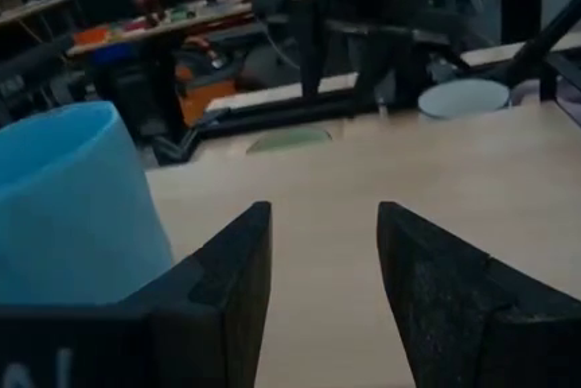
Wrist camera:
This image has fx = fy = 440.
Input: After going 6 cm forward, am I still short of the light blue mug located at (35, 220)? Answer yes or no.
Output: no
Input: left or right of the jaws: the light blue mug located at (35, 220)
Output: left
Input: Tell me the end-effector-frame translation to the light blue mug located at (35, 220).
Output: 10.2 cm to the left, then 2.1 cm down, then 4.0 cm forward
